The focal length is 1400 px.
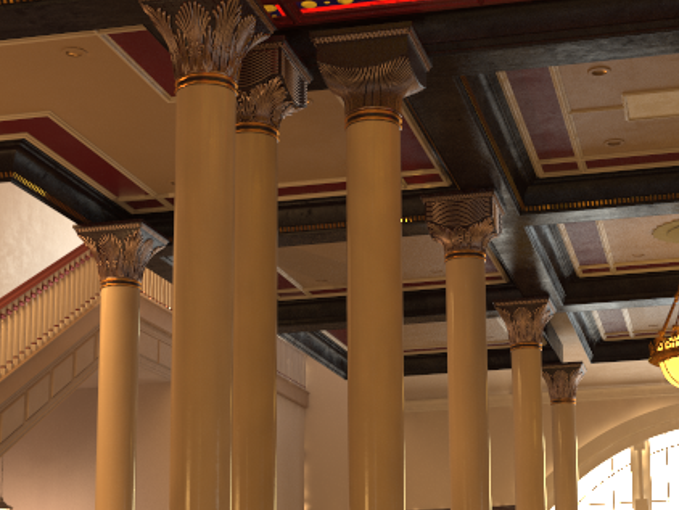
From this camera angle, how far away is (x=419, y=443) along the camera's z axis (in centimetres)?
2507

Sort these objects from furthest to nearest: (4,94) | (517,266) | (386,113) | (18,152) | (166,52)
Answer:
(517,266), (18,152), (4,94), (166,52), (386,113)

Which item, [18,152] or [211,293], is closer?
[211,293]

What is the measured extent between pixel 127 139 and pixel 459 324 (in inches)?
126

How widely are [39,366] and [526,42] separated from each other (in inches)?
326

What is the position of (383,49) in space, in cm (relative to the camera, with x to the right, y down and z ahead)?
(28, -129, 901)

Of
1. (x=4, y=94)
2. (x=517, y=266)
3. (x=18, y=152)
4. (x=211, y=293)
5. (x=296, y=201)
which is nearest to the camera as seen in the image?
(x=211, y=293)

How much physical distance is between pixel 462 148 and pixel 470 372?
1.99 meters

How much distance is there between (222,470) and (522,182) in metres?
5.62

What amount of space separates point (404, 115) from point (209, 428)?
414 centimetres

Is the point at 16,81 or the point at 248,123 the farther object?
the point at 16,81

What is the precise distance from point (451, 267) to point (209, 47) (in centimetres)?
436

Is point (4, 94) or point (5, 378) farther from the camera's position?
point (5, 378)

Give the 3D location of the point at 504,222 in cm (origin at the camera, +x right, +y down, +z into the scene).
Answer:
(157, -30, 1318)

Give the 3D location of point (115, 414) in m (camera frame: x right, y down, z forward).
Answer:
(-1.96, 1.44, 12.71)

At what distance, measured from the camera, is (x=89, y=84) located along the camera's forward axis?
10765mm

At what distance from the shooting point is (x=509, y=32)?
368 inches

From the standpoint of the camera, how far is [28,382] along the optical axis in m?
15.6

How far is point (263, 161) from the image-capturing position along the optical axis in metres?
9.22

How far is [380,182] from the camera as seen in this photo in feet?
29.3

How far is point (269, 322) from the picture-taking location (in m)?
8.96

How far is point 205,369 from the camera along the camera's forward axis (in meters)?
8.02

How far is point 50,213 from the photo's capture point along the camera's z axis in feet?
82.4
